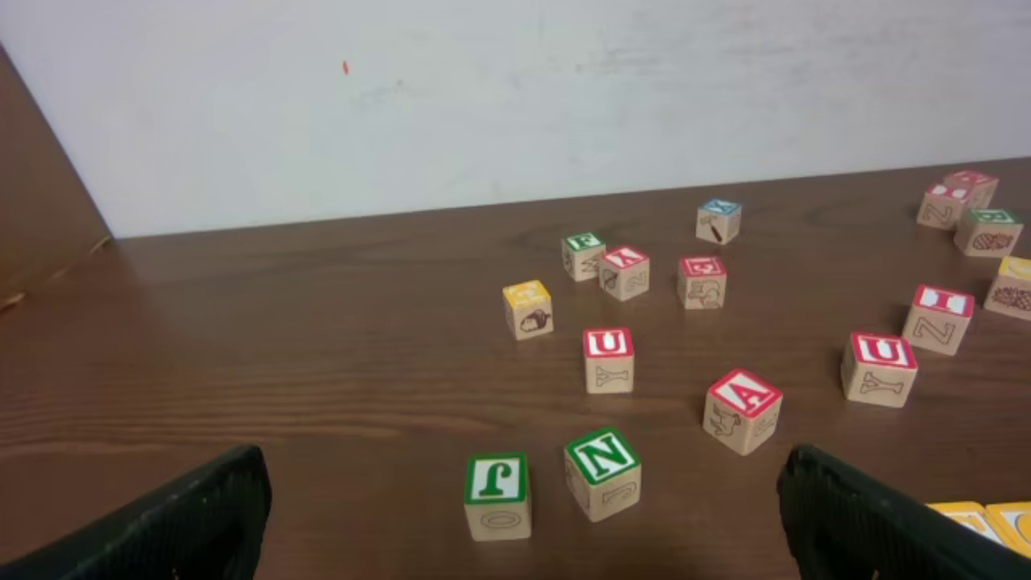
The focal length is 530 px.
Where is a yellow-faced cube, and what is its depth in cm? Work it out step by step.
Location: (527, 298)
Endpoints: (522, 284), (535, 336)
Span in pixels = √((535 - 522)² + (336 - 284)²) = 54 px
Real span ≈ 4.0 cm
Depth = focal length · real span / span in pixels = 530 · 4.0 / 54 = 39.3 cm
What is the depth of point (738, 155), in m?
0.588
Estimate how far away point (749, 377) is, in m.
0.297
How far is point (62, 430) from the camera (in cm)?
36.5
